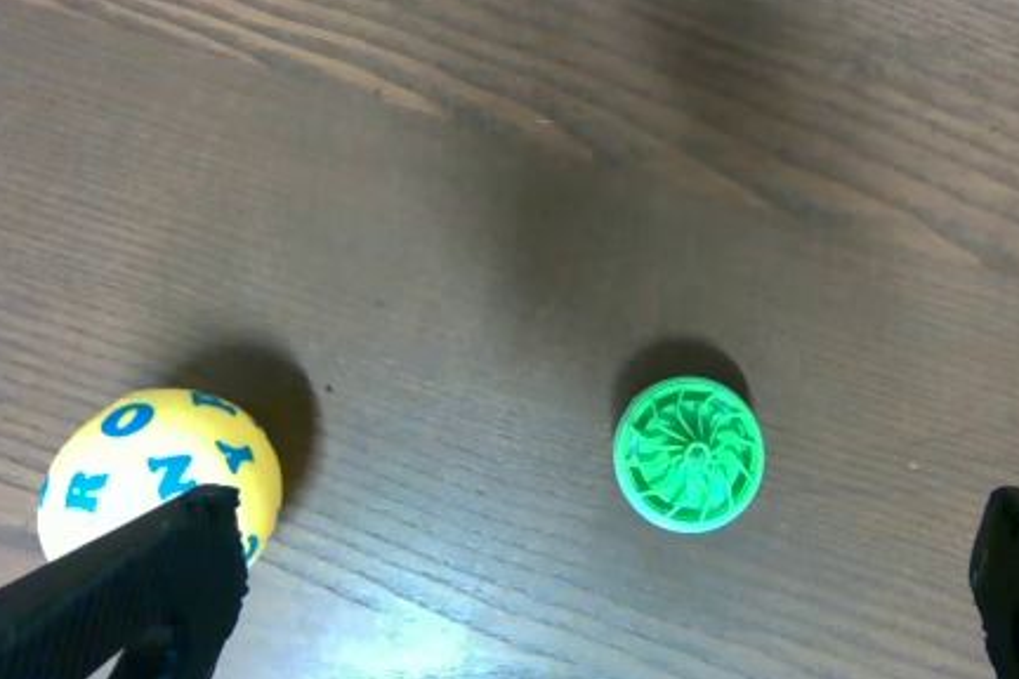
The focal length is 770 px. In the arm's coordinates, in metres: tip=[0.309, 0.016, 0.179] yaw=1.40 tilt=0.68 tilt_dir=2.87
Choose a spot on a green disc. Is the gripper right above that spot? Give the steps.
Green disc: at (689, 444)
Spot straight below the gripper: (551, 461)
Gap right in the image ≈ 0.046 m
Gap up in the image ≈ 0.007 m
Image right, in the arm's axes = (cos(yaw), sin(yaw)) = (cos(1.40), sin(1.40)) = (0.170, 0.985)
Image up, in the arm's axes = (-sin(yaw), cos(yaw)) = (-0.985, 0.170)
Move = gap right * image right + gap up * image up = 0.046 * (0.170, 0.985) + 0.007 * (-0.985, 0.170) = (0.001, 0.046) m
New position = tip + move = (0.309, 0.016) + (0.001, 0.046) = (0.310, 0.062) m
Distance to move = sqrt(0.001^2 + 0.046^2) = 0.046 m
Lined up (within 0.02 m)? 0.046 >= 0.02, so no
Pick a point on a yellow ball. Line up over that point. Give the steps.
Yellow ball: at (171, 442)
Spot straight below the gripper: (551, 461)
Gap right in the image ≈ -0.111 m
Gap up in the image ≈ 0.006 m
Image right, in the arm's axes = (cos(yaw), sin(yaw)) = (cos(1.40), sin(1.40)) = (0.170, 0.985)
Image up, in the arm's axes = (-sin(yaw), cos(yaw)) = (-0.985, 0.170)
Move = gap right * image right + gap up * image up = -0.111 * (0.170, 0.985) + 0.006 * (-0.985, 0.170) = (-0.025, -0.108) m
New position = tip + move = (0.309, 0.016) + (-0.025, -0.108) = (0.284, -0.092) m
Distance to move = sqrt((-0.025)^2 + (-0.108)^2) = 0.111 m
Lined up to begin with (within 0.02 m)? 0.111 >= 0.02, so no
